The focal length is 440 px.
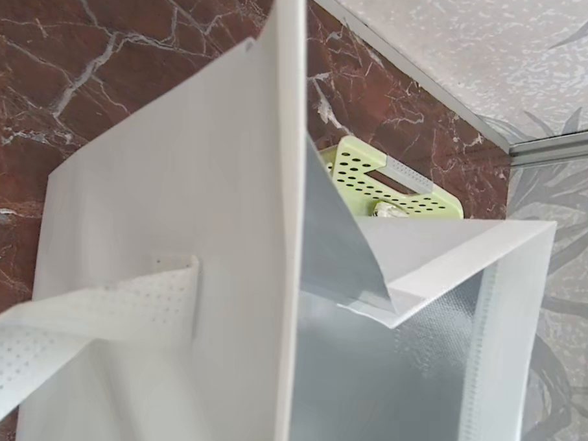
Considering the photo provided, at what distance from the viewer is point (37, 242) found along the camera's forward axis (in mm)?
298

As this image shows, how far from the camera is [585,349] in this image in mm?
692

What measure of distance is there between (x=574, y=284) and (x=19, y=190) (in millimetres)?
784

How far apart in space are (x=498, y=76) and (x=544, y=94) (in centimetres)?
8.2

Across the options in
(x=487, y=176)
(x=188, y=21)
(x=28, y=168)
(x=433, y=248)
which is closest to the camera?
(x=433, y=248)

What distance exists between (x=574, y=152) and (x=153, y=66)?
70.2cm

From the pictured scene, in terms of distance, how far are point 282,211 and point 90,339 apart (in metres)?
0.062

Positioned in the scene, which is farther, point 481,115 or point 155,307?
point 481,115

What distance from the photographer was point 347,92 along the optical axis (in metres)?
0.517

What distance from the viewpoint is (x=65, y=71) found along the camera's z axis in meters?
0.318

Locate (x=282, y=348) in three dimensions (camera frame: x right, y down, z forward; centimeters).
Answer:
(-0.2, 2.1, 7.6)

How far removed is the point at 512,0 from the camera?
20.20 inches

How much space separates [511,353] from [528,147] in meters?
0.721

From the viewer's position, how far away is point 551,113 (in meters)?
0.715

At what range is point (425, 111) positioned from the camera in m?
0.617

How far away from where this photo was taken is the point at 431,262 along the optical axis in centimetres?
15.4

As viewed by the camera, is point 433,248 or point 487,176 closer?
point 433,248

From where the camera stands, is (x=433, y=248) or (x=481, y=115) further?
(x=481, y=115)

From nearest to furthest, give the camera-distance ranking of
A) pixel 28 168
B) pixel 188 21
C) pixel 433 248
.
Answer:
pixel 433 248 < pixel 28 168 < pixel 188 21

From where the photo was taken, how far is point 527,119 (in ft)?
2.432

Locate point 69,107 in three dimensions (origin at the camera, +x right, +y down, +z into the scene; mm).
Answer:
(-167, -77, 318)

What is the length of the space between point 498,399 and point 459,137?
54.8 centimetres

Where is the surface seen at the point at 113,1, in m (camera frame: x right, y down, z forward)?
(-0.143, -0.160, 0.345)
